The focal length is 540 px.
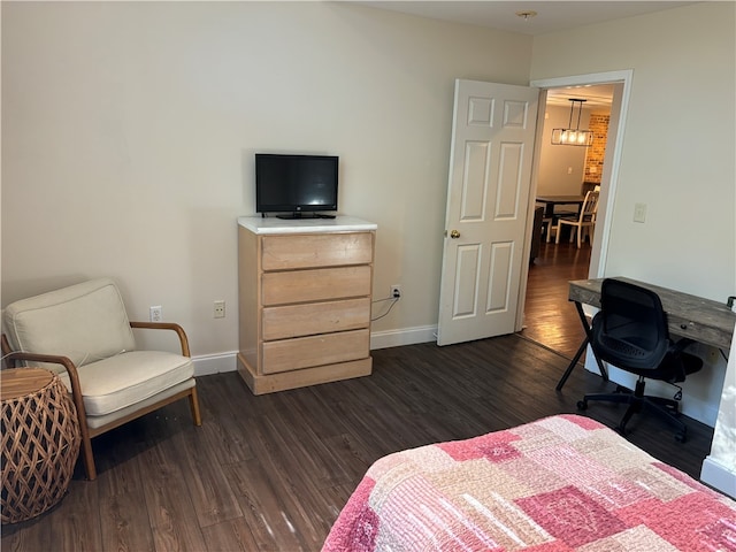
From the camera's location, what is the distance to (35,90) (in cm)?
283

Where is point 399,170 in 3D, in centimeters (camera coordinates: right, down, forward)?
(23, -78, 398)

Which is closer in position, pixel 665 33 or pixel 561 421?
pixel 561 421

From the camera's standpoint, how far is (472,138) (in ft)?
13.2

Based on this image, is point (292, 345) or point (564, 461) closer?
point (564, 461)

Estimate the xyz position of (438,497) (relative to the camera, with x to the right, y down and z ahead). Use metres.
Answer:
(0.19, 0.59, 1.45)

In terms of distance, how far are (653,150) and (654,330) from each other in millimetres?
1209

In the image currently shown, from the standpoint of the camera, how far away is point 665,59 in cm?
330

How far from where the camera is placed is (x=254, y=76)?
11.0ft

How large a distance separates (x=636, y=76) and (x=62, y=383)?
370cm

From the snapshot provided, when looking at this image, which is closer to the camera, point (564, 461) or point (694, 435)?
point (564, 461)

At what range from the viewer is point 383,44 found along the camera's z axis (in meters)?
3.71

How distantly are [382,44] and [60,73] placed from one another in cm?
199

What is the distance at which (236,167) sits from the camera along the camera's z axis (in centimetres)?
341

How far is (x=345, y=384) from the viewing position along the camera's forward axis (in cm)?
357

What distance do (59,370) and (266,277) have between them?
3.81 feet

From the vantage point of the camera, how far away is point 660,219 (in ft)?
11.1

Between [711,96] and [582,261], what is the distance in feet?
16.5

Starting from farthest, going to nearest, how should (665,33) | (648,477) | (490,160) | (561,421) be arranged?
(490,160)
(665,33)
(561,421)
(648,477)

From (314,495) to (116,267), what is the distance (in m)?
1.81

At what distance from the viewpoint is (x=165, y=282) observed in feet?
11.1

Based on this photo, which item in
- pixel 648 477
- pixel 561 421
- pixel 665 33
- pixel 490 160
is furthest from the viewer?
pixel 490 160

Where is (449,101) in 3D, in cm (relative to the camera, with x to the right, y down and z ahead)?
(61, -131, 405)
